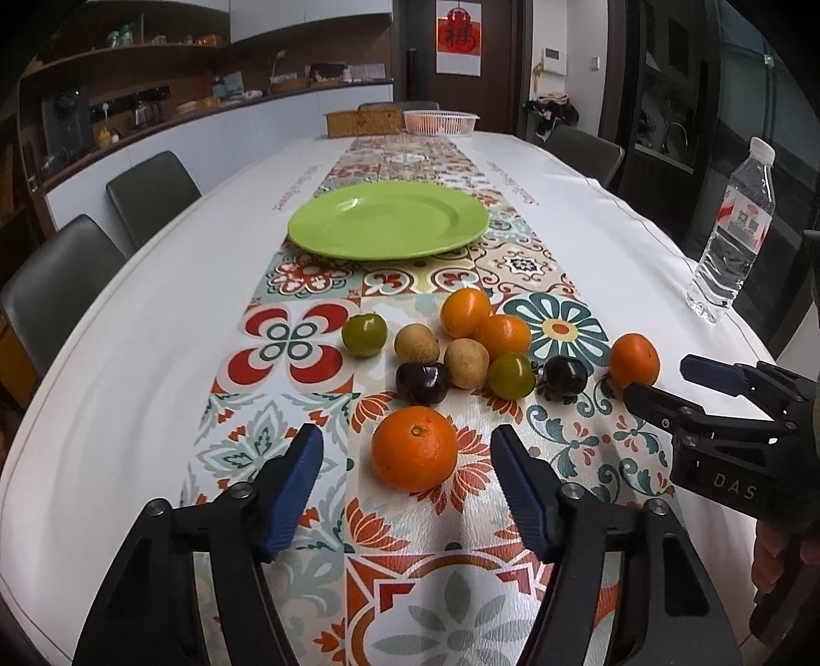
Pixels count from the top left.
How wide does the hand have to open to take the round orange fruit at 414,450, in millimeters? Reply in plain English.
The estimated width of the round orange fruit at 414,450 is 38 mm.

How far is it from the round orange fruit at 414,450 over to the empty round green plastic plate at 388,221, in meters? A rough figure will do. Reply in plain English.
The distance separating the round orange fruit at 414,450 and the empty round green plastic plate at 388,221 is roughly 0.28 m.

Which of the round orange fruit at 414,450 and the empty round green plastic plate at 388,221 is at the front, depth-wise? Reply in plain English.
Out of the round orange fruit at 414,450 and the empty round green plastic plate at 388,221, closest to the camera is the round orange fruit.

